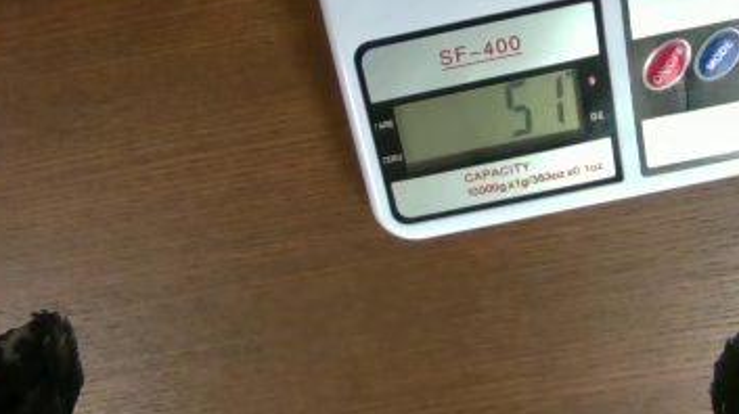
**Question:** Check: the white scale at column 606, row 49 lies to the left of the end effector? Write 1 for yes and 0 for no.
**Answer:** 0

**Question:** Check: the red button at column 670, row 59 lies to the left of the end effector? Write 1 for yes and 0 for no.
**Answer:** 0

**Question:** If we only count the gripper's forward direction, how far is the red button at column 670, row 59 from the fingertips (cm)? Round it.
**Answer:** Around 11 cm forward.

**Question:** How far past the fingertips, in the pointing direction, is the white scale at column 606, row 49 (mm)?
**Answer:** Around 107 mm forward.

